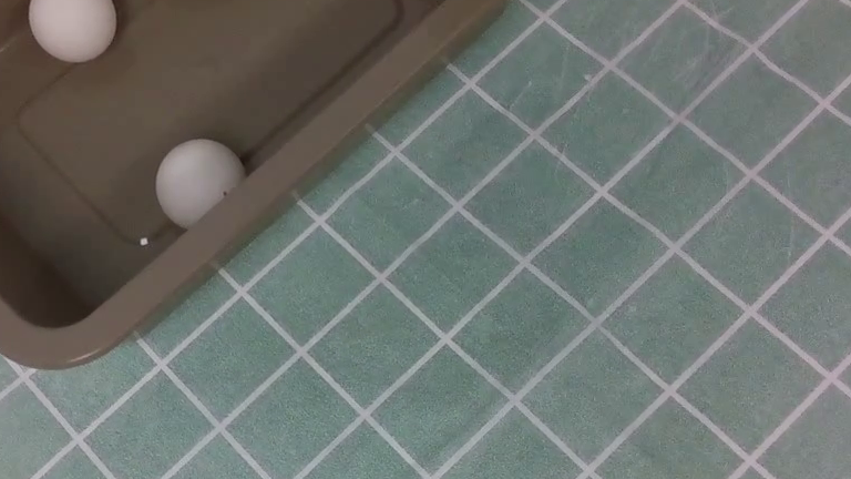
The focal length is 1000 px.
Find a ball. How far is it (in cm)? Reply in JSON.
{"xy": [71, 4], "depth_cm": 45.2}
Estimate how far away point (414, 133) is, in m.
0.452
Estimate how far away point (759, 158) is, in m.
0.428
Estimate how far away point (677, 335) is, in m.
0.407
